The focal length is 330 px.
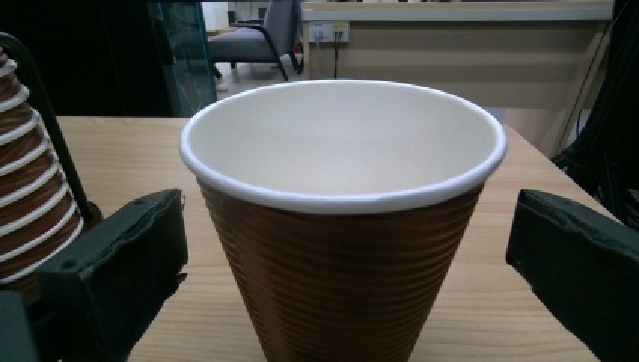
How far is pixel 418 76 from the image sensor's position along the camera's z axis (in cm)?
145.2

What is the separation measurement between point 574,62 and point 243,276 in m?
1.775

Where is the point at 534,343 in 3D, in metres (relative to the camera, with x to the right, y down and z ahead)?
(0.099, 0.075, 0.150)

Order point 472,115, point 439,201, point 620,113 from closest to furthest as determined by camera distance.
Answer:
1. point 439,201
2. point 472,115
3. point 620,113

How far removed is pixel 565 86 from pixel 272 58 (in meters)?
2.432

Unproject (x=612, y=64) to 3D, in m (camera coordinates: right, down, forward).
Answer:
(0.932, -0.369, 1.032)

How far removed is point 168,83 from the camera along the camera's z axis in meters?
1.473

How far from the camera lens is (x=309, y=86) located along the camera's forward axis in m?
0.132

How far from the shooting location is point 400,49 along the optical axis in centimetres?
140.2

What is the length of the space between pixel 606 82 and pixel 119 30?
1.722 metres

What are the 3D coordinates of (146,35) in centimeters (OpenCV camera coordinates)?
(-70.2, -59.3, 132.9)

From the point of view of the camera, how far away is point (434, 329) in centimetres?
15.6

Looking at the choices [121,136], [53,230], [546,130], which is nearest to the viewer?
[53,230]

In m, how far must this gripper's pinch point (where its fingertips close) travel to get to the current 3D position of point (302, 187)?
0.031

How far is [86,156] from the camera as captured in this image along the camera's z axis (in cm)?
32.8

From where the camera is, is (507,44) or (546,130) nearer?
(507,44)

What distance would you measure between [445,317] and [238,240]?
0.427ft

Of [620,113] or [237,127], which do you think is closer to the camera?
[237,127]

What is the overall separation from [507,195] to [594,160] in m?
1.176

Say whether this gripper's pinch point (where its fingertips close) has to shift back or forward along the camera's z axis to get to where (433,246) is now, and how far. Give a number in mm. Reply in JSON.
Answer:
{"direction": "back", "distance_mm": 41}

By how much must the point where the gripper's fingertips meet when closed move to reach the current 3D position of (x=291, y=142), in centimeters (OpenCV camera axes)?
(-2.0, -2.2, 2.1)

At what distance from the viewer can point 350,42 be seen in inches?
55.35

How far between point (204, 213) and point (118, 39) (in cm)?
133.8

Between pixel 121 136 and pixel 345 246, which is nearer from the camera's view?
pixel 345 246

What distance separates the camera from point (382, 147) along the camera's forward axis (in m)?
0.132

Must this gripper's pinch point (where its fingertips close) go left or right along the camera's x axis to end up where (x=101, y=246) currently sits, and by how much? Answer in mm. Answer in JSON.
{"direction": "left", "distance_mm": 49}

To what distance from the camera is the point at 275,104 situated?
12.8 cm
